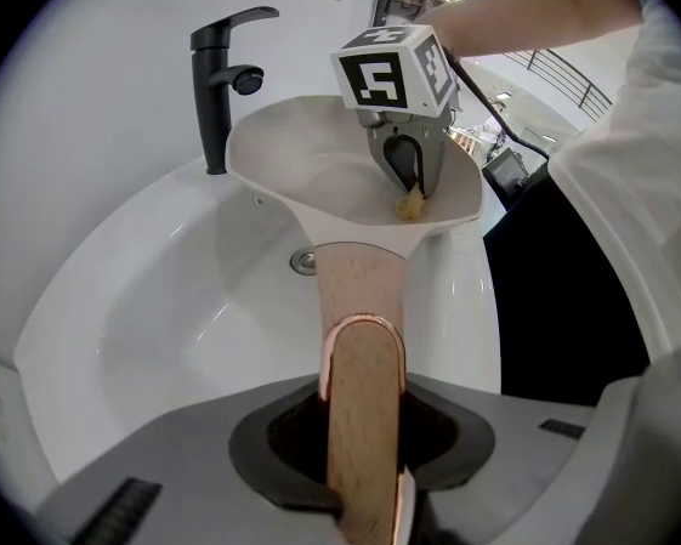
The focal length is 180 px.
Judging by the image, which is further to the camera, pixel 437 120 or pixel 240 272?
pixel 240 272

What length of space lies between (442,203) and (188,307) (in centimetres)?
33.0

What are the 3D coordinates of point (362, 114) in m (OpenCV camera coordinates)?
(0.019, -0.161, 0.153)

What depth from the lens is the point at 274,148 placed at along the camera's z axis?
0.222 meters

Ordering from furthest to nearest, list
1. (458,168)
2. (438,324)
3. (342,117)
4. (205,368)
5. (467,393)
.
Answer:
(342,117)
(458,168)
(205,368)
(438,324)
(467,393)

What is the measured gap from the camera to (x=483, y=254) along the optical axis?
0.161m

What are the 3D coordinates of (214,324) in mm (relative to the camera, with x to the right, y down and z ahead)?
(-157, 62, 199)

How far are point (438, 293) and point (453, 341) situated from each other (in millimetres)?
43

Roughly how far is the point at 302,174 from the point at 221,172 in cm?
11.2

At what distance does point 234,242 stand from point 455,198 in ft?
0.932

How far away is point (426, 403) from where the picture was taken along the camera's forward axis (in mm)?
59

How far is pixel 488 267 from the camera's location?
150 mm

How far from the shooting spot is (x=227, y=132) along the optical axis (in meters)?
0.178

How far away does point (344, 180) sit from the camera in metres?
0.260

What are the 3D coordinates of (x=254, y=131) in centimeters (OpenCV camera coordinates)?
(-10.7, -17.1, 18.4)

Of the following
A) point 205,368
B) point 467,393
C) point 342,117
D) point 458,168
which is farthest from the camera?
point 342,117

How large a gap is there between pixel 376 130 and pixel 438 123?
0.245 feet

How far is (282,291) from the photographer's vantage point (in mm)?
241

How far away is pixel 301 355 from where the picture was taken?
19.5 centimetres

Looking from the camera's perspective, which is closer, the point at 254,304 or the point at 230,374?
the point at 230,374

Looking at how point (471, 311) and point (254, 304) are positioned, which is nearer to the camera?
point (471, 311)

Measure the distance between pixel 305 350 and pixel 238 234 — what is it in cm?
16.6

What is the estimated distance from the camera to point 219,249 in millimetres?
199
